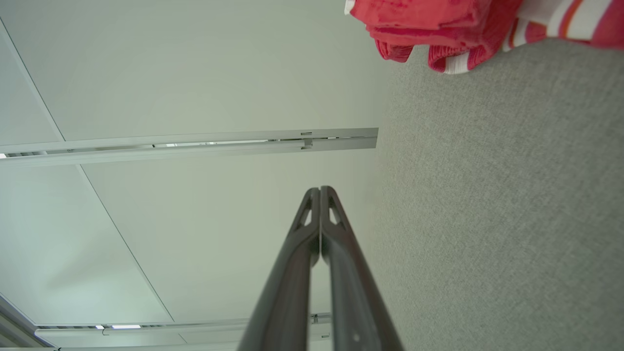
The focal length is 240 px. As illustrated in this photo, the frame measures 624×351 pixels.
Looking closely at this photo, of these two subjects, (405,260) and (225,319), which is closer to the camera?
(405,260)

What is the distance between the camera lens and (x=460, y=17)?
9.8 centimetres

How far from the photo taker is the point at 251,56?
2.121 feet

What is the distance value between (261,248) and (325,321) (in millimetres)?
619

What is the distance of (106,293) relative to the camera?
3.596ft

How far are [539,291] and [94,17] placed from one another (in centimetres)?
92.9

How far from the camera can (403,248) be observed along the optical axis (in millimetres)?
302

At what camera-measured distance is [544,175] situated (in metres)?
0.124

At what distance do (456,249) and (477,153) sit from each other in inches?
3.25

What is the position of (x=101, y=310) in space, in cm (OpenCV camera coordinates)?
(-106.5, 68.7, 117.0)

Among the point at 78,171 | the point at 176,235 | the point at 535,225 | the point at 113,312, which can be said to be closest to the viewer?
the point at 535,225

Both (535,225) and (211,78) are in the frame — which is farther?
(211,78)

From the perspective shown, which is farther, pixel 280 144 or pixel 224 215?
pixel 224 215

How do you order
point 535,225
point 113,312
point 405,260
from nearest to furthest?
point 535,225, point 405,260, point 113,312

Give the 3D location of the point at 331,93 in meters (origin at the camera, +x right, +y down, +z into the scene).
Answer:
(0.060, -0.240, 0.706)

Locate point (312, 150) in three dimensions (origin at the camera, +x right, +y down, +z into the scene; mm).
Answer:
(4, -80, 795)

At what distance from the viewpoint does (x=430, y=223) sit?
0.780 feet

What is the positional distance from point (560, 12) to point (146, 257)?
126.3cm

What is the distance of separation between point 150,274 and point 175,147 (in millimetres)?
664

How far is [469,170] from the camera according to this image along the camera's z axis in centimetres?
18.1

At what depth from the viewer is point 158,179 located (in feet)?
2.632

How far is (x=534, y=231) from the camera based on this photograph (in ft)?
0.434

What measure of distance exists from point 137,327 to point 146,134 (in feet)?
3.820
